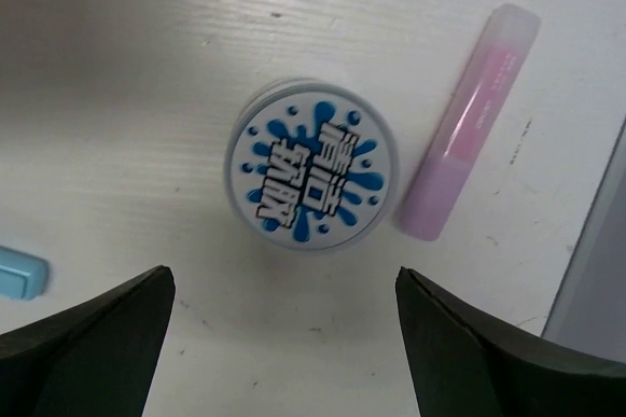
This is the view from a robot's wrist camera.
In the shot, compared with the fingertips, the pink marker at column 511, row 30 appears higher.
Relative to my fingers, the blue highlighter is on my left.
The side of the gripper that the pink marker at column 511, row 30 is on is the right.
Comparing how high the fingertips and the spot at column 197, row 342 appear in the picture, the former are higher.
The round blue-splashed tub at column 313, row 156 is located 44 millimeters from the end effector's fingertips.
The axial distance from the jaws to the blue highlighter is 37 millimeters.
